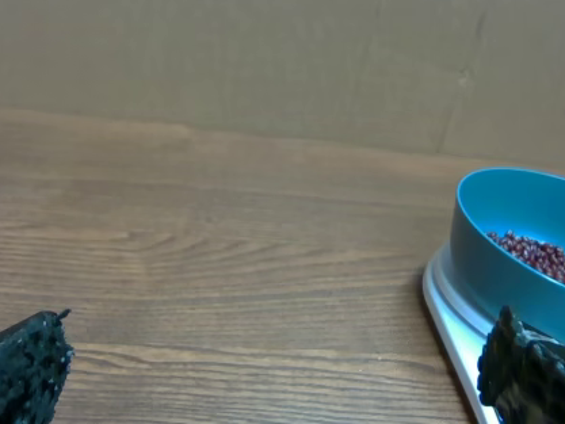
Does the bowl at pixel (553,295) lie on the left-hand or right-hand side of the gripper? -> right
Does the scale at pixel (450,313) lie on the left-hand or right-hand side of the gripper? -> right
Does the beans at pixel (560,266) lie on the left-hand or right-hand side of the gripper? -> right
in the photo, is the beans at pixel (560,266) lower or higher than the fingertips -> higher
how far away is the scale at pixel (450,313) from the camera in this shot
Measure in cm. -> 32.2
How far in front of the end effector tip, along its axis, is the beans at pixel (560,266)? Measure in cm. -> 19.9
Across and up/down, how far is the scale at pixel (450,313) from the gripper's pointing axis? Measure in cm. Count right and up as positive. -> 12.3, -15.7
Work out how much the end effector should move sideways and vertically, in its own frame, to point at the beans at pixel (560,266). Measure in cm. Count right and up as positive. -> 20.9, -13.0
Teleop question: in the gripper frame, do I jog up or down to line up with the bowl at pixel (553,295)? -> down
